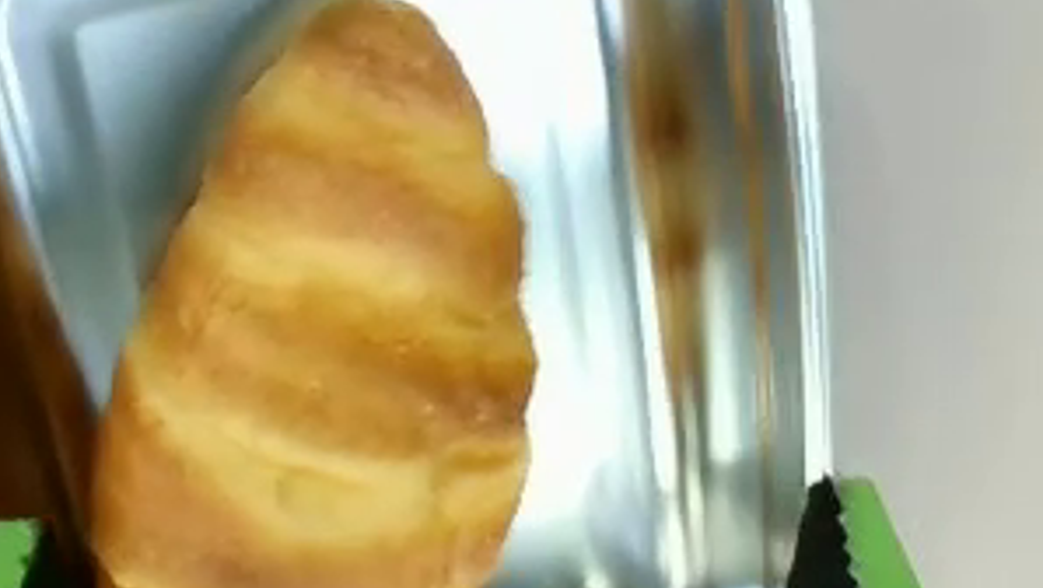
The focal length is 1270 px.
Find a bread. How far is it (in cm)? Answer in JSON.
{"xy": [316, 376], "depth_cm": 17.5}
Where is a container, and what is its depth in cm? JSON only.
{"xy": [757, 36], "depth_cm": 15.8}
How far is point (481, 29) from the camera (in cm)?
20.1
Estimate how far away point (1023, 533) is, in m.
0.244
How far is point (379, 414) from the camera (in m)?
0.176
